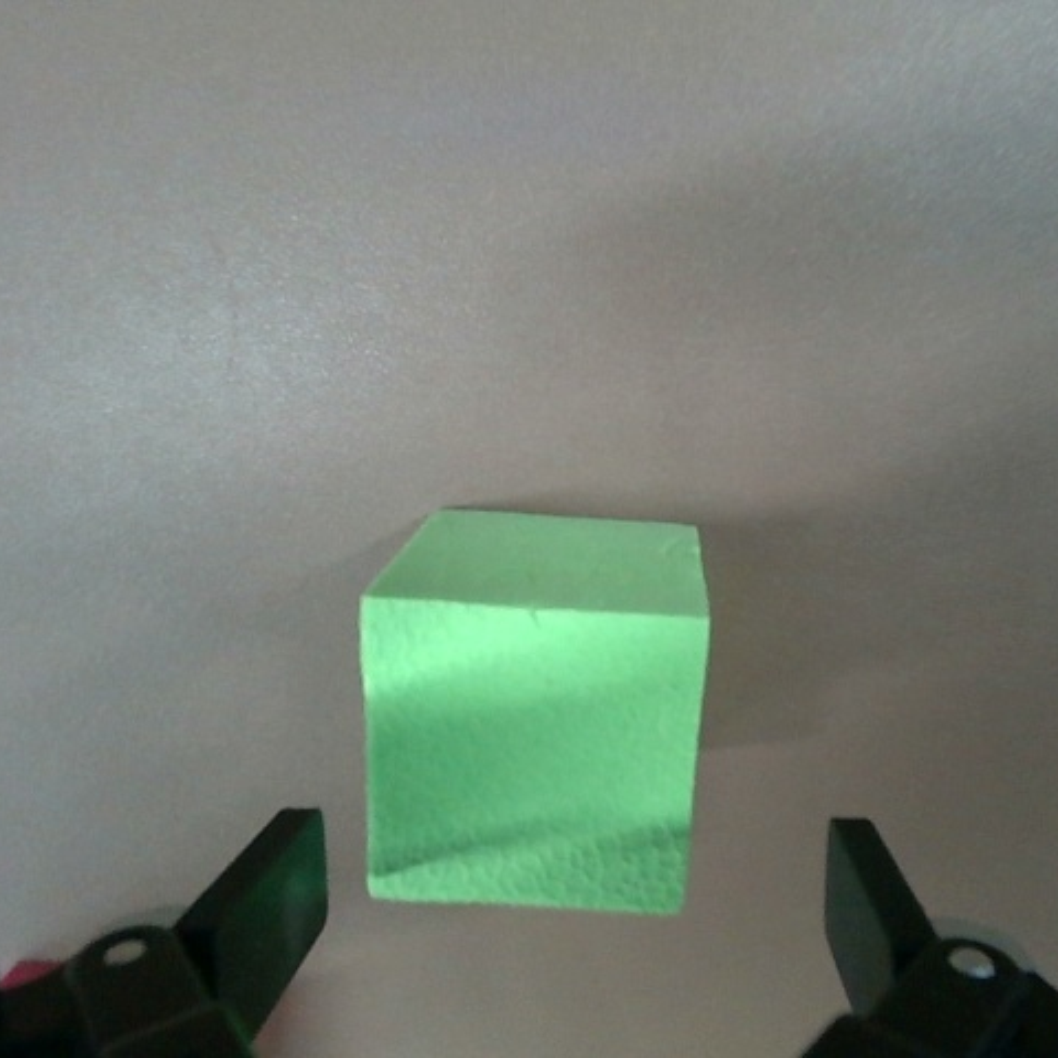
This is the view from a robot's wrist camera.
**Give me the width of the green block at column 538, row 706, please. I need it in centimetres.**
Roughly 6 cm.

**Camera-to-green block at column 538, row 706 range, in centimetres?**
The depth is 15 cm.

